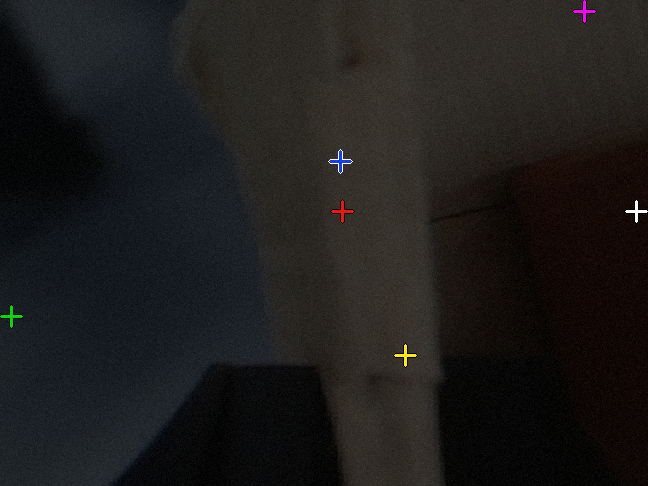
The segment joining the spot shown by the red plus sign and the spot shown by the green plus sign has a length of 118.7 cm.
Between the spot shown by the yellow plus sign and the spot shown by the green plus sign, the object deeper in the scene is the spot shown by the green plus sign.
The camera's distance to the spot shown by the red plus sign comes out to 8.4 cm.
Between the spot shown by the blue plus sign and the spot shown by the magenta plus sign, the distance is 22.3 cm.
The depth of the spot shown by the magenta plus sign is 28.6 cm.
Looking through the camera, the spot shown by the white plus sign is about 24.5 cm away.
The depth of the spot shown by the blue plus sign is 8.4 cm.
